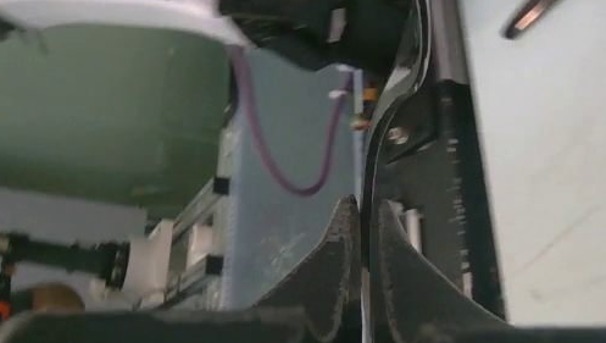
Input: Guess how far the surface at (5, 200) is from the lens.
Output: 77.0 inches
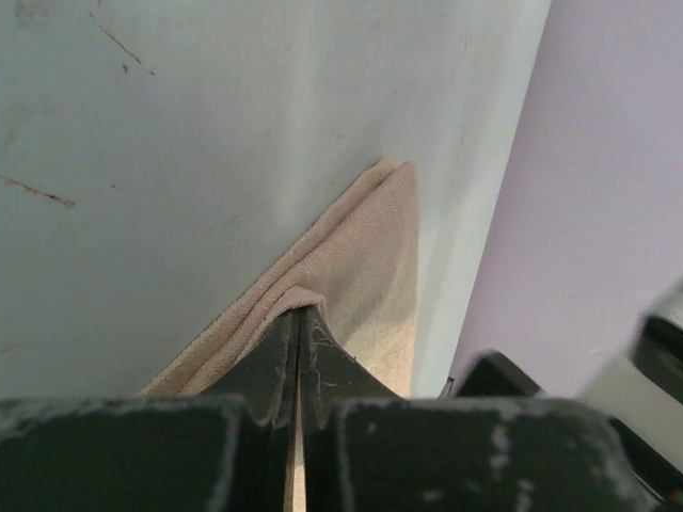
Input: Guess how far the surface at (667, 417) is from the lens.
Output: 5.7 inches
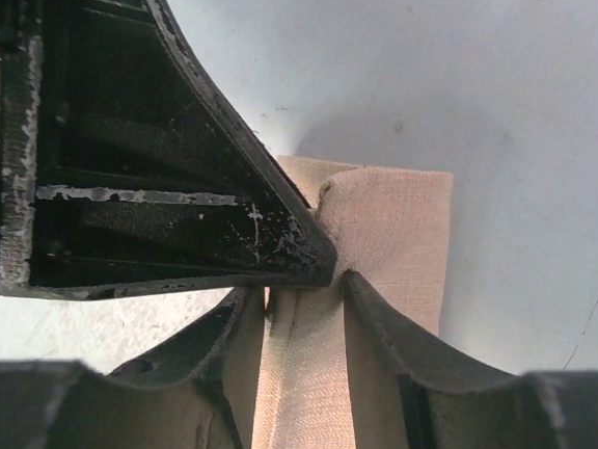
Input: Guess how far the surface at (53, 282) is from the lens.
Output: 3.9 inches
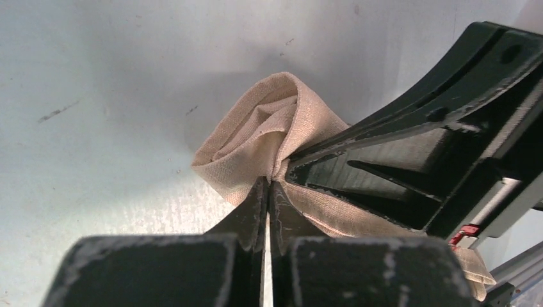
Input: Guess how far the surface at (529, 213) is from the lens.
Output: 16.9 inches
